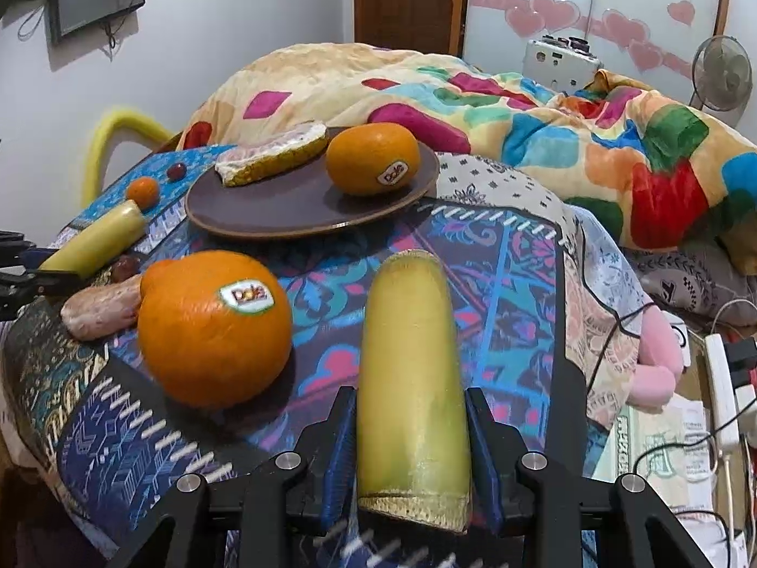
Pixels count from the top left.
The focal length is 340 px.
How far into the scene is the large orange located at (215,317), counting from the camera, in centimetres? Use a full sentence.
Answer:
The distance from the camera to the large orange located at (215,317) is 9.8 centimetres.
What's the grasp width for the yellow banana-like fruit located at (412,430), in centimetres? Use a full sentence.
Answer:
A gripper closing on the yellow banana-like fruit located at (412,430) needs an opening of about 3.4 centimetres.
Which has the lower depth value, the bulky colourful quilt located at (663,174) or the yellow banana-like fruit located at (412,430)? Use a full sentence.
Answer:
Of the bulky colourful quilt located at (663,174) and the yellow banana-like fruit located at (412,430), the camera is closer to the yellow banana-like fruit.
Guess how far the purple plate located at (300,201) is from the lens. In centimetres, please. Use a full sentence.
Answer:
The purple plate located at (300,201) lies at roughly 22.3 centimetres from the camera.
